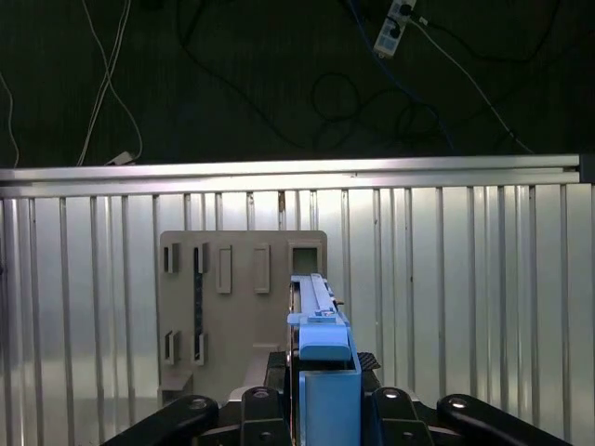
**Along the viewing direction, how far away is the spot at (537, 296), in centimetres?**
46.5 centimetres

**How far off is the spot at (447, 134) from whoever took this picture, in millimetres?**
1299 millimetres

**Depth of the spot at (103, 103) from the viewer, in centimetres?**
129.9 centimetres

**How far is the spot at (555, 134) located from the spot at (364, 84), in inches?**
27.7 inches

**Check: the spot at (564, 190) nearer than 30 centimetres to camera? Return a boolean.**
false

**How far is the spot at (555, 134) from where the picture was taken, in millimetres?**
1300 millimetres

